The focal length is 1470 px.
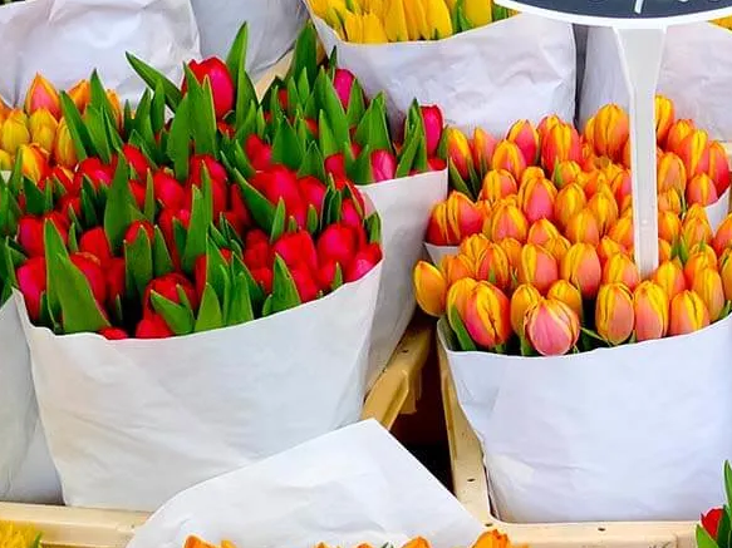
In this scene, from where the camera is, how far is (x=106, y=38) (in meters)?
1.64

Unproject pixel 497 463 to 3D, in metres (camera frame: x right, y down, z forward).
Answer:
(0.12, 0.17, 1.29)

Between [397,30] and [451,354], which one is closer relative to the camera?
[451,354]

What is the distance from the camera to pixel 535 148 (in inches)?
57.4

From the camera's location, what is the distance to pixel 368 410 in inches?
55.2

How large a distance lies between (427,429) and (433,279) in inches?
18.2

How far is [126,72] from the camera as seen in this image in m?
1.68

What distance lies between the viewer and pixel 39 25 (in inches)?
63.1

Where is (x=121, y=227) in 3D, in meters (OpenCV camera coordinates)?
(-0.21, -0.04, 1.26)

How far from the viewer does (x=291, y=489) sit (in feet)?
3.87

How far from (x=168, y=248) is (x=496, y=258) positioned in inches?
10.9

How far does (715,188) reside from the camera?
1403 millimetres

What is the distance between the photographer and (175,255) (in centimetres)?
123

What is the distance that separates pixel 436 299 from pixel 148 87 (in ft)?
1.56

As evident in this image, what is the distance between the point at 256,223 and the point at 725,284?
0.41 m

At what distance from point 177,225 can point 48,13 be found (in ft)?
1.59

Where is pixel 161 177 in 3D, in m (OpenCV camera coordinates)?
(-0.18, -0.09, 1.31)

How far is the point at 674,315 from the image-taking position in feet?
3.93

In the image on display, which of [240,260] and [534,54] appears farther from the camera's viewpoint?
[534,54]

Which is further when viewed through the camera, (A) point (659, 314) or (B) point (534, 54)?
(B) point (534, 54)

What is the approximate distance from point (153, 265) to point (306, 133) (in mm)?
241
